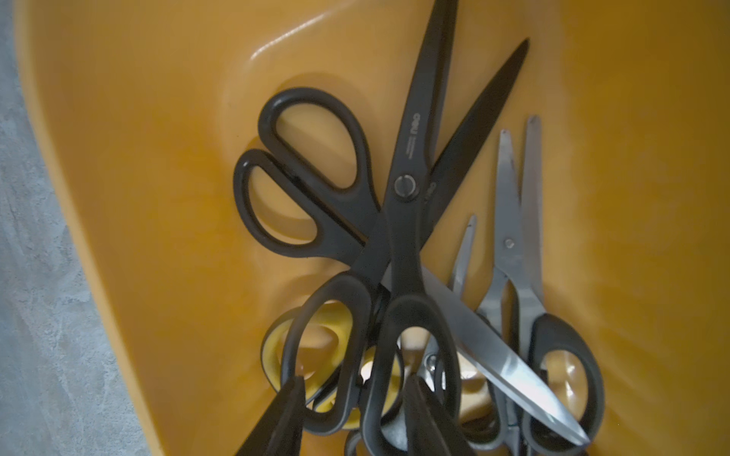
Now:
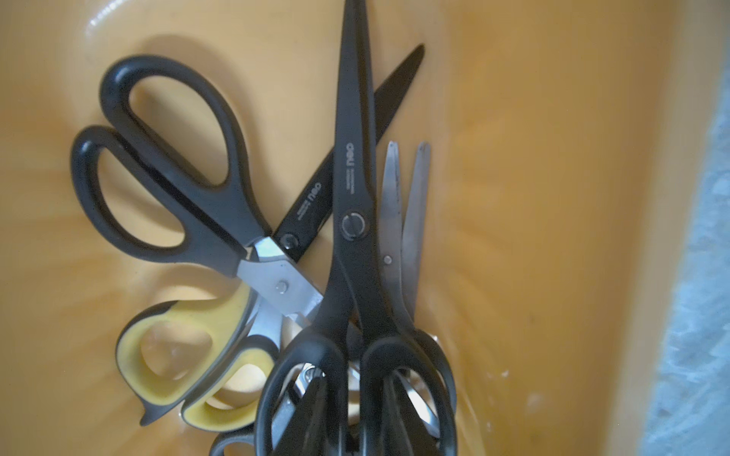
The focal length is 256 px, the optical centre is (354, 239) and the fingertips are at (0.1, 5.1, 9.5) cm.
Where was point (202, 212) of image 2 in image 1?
[334, 213]
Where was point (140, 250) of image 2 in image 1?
[281, 248]
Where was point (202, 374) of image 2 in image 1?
[331, 375]
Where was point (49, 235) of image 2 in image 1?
[213, 246]
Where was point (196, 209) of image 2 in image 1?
[329, 210]
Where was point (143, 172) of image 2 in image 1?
[288, 182]
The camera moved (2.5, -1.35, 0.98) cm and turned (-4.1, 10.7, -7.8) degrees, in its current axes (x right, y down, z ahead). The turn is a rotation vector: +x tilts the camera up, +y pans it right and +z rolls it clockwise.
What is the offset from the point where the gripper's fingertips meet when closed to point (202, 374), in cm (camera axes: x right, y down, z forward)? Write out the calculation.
In image 1: (331, 375)
Lens distortion: small
Without the rotation = (331, 375) rotated by (4.1, -10.7, 7.8) degrees = (266, 350)
Disparity in x = 266 - 202 = 64 px
Pixels from centre = 266 - 354 = -88 px
Depth = (focal length * move right - pixels from centre * move ahead) / disparity = (256 * 2.5 - (-88) * 0.98) / 64 = (640 - (-86.24)) / 64 = 726.24 / 64 = 11.3 cm
Right of the camera ≈ -6.7 cm
Down from the camera ≈ 5.5 cm
From the fingertips = (right, down, depth) - fingertips = (-6.7, 5.5, 11.3) - (0.1, 5.1, 9.5) = (-6.8, 0.4, 1.8) cm
Between the fingers? no
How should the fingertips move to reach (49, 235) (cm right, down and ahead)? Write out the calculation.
In image 1: (213, 246)
Lens distortion: small
Without the rotation = (213, 246) rotated by (4.1, -10.7, 7.8) degrees = (144, 202)
Disparity in x = 144 - 49 = 95 px
Pixels from centre = 144 - 354 = -210 px
Depth = (focal length * move right - pixels from centre * move ahead) / disparity = (256 * 2.5 - (-210) * 0.98) / 95 = (640 - (-205.8)) / 95 = 845.8 / 95 = 8.9 cm
Right of the camera = (x - centre x) * depth / focal length = (49 - 354) * 8.9 / 256 = -10.6 cm
Down from the camera = (y - centre y) * depth / focal length = (235 - 239) * 8.9 / 256 = -0.1 cm
From the fingertips = (right, down, depth) - fingertips = (-10.6, -0.1, 8.9) - (0.1, 5.1, 9.5) = (-10.7, -5.2, -0.6) cm
Between the fingers? no
